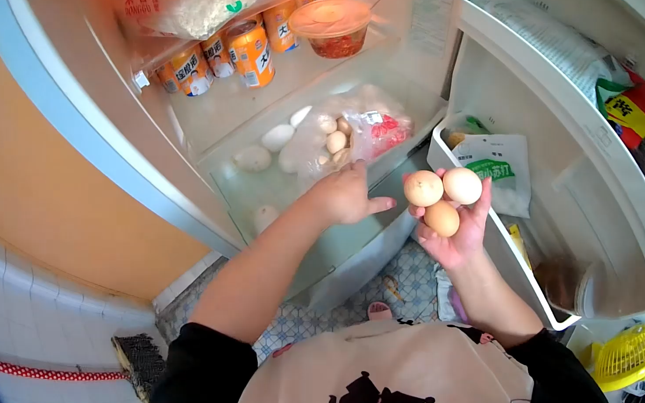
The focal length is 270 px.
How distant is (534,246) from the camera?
37.8 centimetres

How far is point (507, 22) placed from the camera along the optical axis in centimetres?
17.4

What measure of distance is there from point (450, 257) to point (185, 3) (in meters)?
0.45

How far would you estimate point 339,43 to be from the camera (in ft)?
1.34

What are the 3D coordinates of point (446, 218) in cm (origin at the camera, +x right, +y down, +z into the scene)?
(14.6, 2.2, 29.8)

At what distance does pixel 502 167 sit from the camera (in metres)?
0.36

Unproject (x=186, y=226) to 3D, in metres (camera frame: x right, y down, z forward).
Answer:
(-0.152, 0.030, 0.274)

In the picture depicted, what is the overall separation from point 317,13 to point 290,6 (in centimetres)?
6.0

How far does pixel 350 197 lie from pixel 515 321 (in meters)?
0.29

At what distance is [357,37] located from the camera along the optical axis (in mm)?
419

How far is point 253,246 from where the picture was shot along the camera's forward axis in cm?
28.9

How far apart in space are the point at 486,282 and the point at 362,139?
12.05 inches

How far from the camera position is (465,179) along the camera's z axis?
0.904 ft

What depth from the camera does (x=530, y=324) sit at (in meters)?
0.27

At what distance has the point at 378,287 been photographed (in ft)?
4.41

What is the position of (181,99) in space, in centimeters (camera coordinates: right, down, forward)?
(-27.7, -18.9, 44.8)
